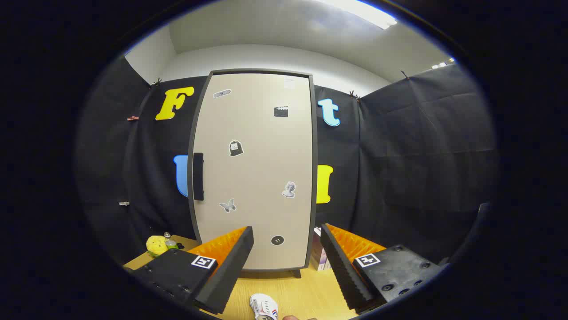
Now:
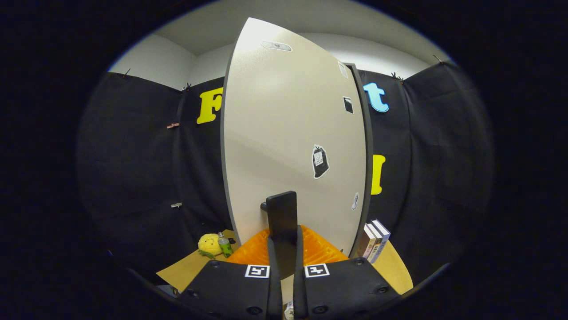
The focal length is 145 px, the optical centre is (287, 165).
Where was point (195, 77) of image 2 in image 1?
[168, 73]
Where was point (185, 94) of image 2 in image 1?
[153, 89]
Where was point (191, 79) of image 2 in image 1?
[163, 75]
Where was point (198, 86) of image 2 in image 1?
[167, 82]
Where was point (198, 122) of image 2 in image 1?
[156, 118]
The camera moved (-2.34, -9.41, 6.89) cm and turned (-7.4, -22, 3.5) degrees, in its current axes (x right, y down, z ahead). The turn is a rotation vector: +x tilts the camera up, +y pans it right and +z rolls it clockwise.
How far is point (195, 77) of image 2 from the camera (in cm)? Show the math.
Match in image 1: (168, 73)
Lens distortion: too large to triangulate
Depth ≈ 82.7 cm
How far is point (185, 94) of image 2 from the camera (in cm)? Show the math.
Match in image 1: (153, 89)
Lens distortion: too large to triangulate
Depth ≈ 81.1 cm
